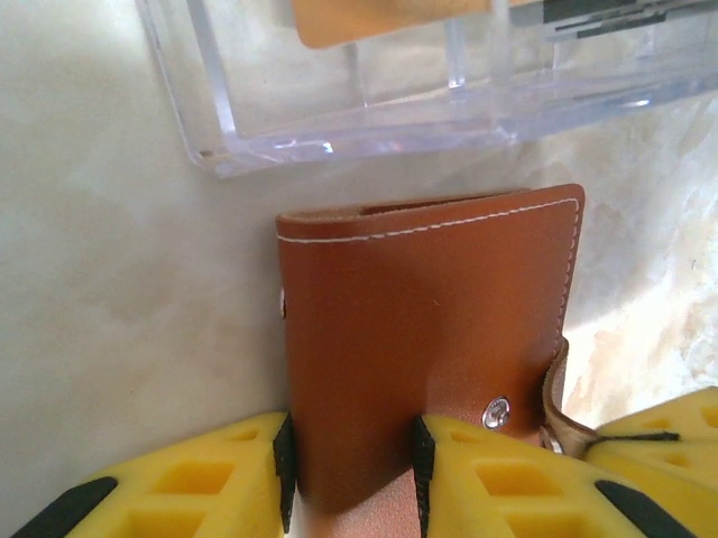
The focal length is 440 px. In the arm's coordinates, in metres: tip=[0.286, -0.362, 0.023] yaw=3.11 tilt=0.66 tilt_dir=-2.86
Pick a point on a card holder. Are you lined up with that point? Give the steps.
Card holder: at (426, 325)
Where the gripper would land if it went straight down: (355, 433)
Error right in the picture ≈ 0.010 m
Error up in the picture ≈ 0.025 m
Picture right, in the arm's axes = (cos(yaw), sin(yaw)) = (cos(3.11), sin(3.11)) = (-1.000, 0.032)
Picture up, in the arm's axes = (-sin(yaw), cos(yaw)) = (-0.032, -1.000)
Move = error right · picture right + error up · picture up = 0.010 · (-1.000, 0.032) + 0.025 · (-0.032, -1.000) = (-0.011, -0.025) m
Goal = tip + move = (0.286, -0.362) + (-0.011, -0.025) = (0.275, -0.387) m
Length of the move = √((-0.011)² + (-0.025)²) = 0.027 m
Lined up (within 0.02 m)? 0.027 ≥ 0.02, so no
